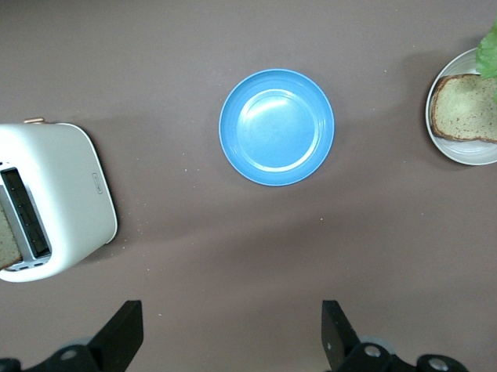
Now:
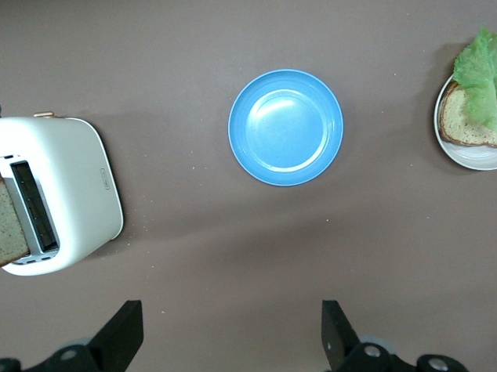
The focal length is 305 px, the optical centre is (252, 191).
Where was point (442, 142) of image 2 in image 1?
[434, 138]
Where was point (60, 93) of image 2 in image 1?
[51, 99]
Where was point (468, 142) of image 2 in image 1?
[460, 137]
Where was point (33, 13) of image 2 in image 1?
[21, 19]
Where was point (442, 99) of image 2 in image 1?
[433, 94]
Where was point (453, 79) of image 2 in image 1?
[443, 74]
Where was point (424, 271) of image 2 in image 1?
[420, 267]
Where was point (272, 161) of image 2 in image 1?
[264, 161]
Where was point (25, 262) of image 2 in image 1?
[18, 269]
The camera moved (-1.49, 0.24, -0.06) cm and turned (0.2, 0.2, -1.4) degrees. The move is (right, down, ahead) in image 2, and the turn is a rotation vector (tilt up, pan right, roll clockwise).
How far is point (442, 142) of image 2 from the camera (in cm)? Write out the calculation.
Match in image 1: (434, 138)
Lens distortion: small
With the camera's turn undone = (434, 138) rotated by (-0.2, -0.2, 1.4) degrees = (434, 144)
Disparity in x = 434 − 442 = -8 px, too small to triangulate
Estimated depth ≈ 53.6 cm
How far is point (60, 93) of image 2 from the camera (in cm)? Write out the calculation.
Match in image 1: (51, 99)
Lens distortion: small
With the camera's turn undone = (51, 99) rotated by (-0.2, -0.2, 1.4) degrees = (52, 95)
Disparity in x = 52 − 60 = -8 px, too small to triangulate
Estimated depth ≈ 53.8 cm
